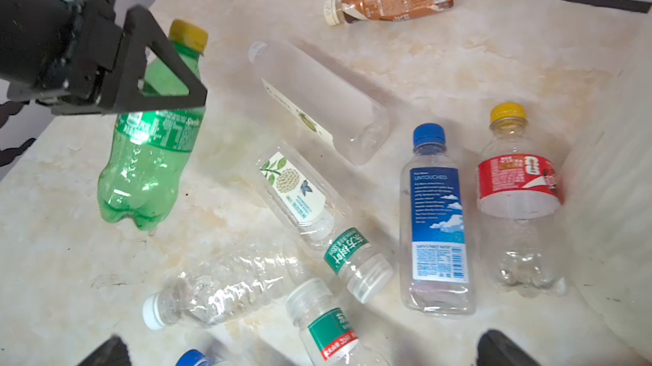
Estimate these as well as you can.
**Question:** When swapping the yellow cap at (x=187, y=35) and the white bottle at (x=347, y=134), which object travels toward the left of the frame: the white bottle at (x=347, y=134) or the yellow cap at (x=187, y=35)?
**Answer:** The white bottle

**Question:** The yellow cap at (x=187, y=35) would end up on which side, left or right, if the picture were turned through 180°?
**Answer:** Right

